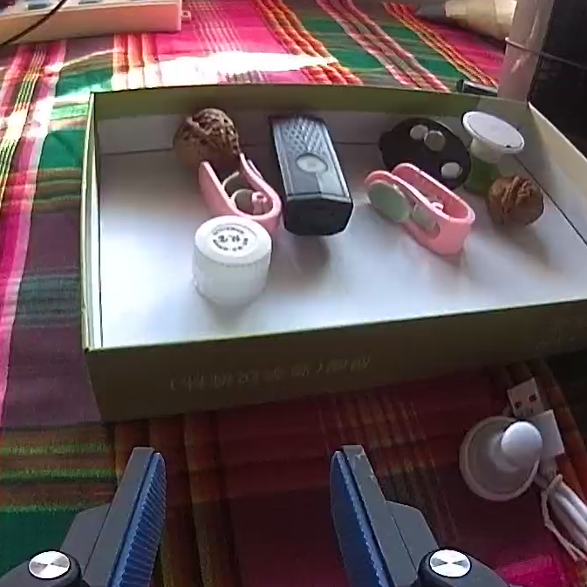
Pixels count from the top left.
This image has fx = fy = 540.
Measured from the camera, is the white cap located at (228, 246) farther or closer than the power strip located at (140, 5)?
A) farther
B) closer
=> B) closer
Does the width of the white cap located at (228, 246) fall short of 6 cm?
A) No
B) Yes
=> B) Yes
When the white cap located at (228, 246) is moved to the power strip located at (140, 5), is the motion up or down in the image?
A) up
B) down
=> A) up
